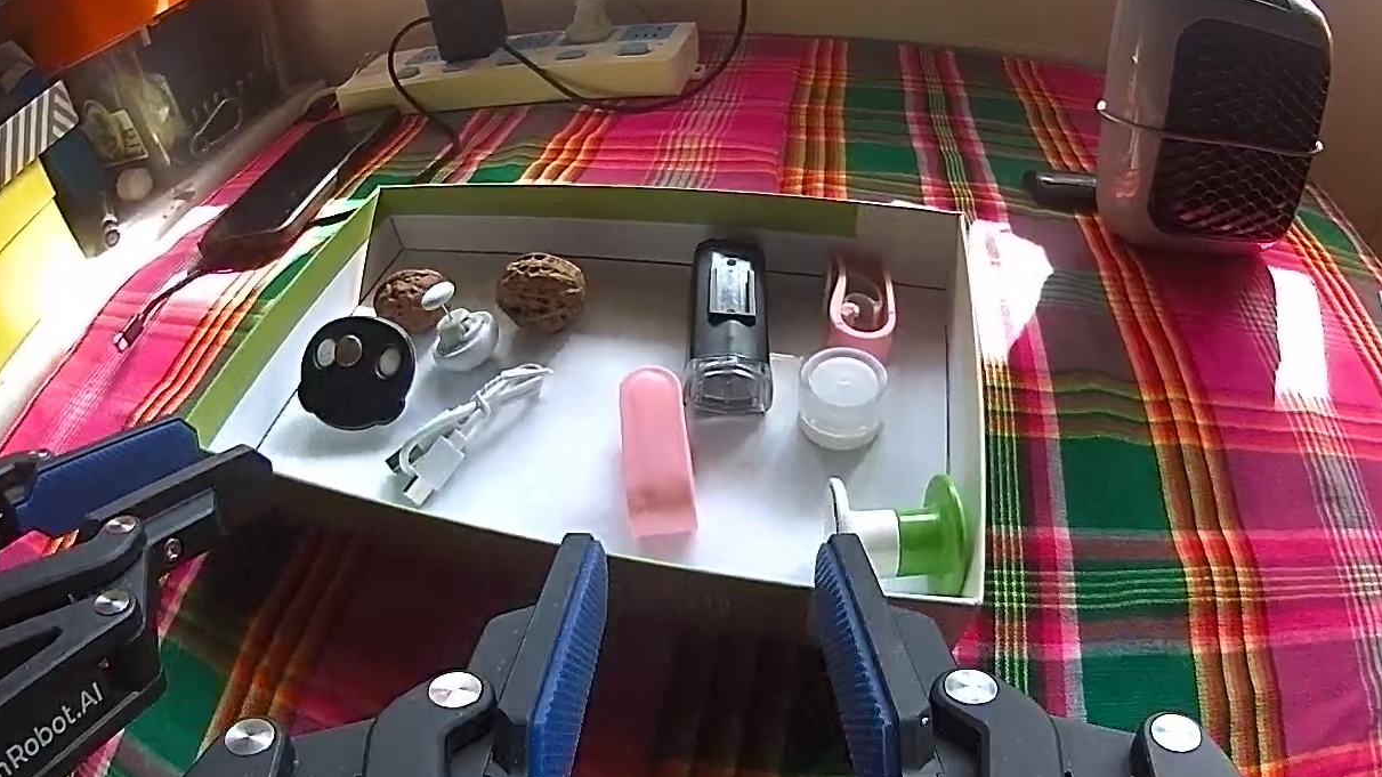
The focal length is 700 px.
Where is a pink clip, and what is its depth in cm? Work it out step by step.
Pixel: (654, 439)
Opposite edges: (645, 366), (664, 535)
Size in pixels = sqrt((664 - 645)^2 + (535 - 366)^2) = 170 px
Physical size ≈ 4.8 cm
Depth = focal length * physical size / size in pixels = 700 * 4.8 / 170 = 19.8 cm
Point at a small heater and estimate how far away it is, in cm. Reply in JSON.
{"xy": [1219, 58], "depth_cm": 19.7}
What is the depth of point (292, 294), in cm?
23.3
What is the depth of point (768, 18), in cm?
46.8
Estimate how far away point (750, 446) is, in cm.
21.1
